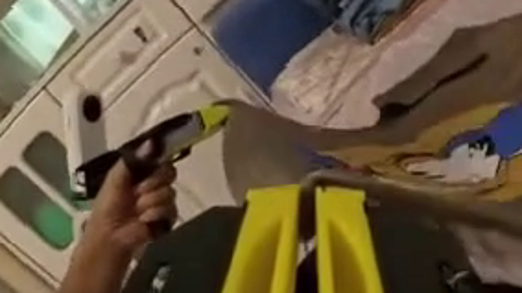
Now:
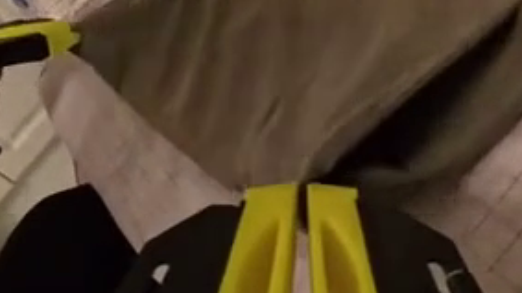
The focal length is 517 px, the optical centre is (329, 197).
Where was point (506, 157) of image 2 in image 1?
out of view
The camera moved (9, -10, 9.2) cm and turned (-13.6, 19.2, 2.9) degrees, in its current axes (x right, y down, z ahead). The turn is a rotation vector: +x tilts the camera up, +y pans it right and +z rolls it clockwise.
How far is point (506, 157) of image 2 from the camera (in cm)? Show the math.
Match in image 1: out of view, so can't triangulate
Estimated depth: about 23.2 cm
